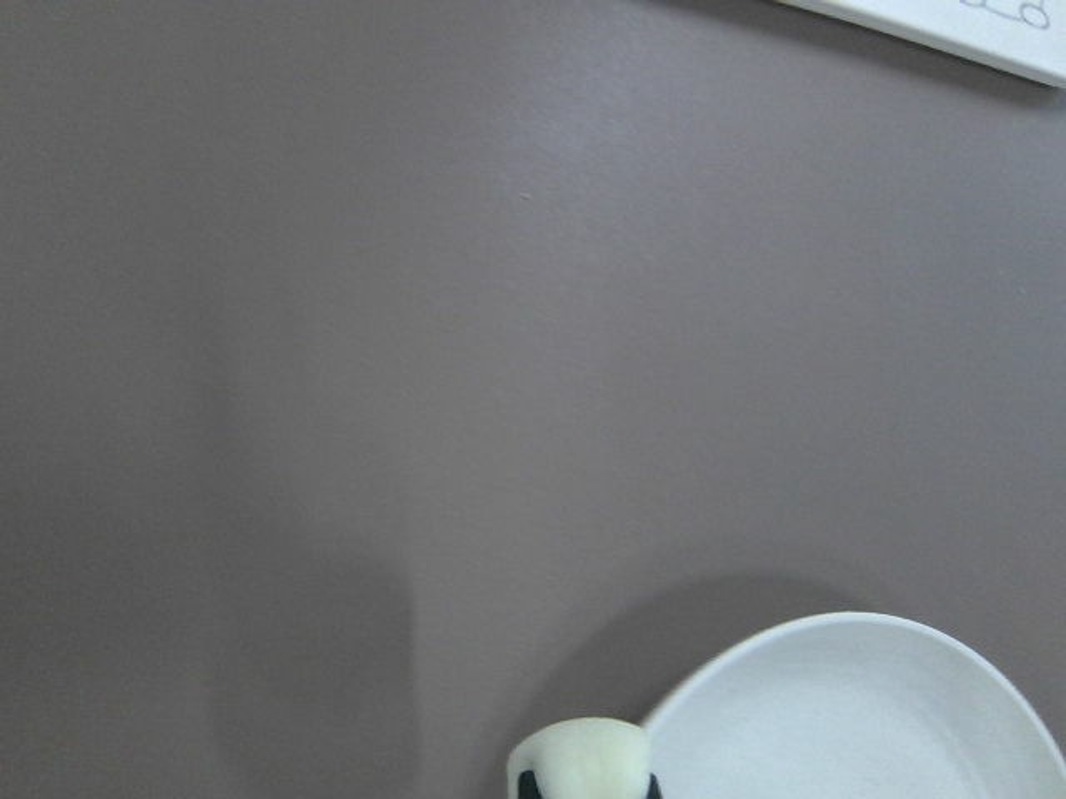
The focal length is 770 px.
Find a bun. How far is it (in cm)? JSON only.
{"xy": [582, 756], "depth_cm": 13.7}
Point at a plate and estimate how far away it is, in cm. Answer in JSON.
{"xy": [865, 716], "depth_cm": 25.9}
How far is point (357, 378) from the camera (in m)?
0.23
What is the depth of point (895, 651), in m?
0.26
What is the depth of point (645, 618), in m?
0.25
